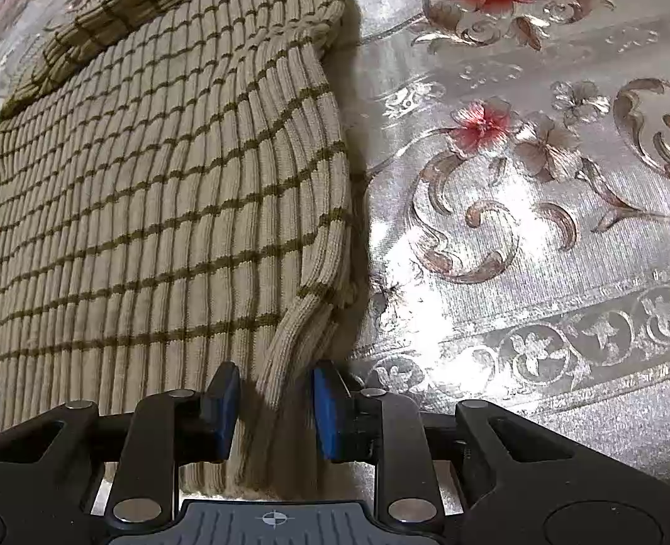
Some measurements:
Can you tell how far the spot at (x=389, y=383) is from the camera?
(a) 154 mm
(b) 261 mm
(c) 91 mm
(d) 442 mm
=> a
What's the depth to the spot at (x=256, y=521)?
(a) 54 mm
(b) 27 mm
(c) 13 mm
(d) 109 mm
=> a
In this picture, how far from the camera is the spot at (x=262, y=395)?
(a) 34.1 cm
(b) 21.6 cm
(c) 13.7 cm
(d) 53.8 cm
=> c
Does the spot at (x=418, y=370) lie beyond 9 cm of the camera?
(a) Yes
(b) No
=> a
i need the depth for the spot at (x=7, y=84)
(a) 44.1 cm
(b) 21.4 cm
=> a
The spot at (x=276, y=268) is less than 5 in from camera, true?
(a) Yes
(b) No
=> b
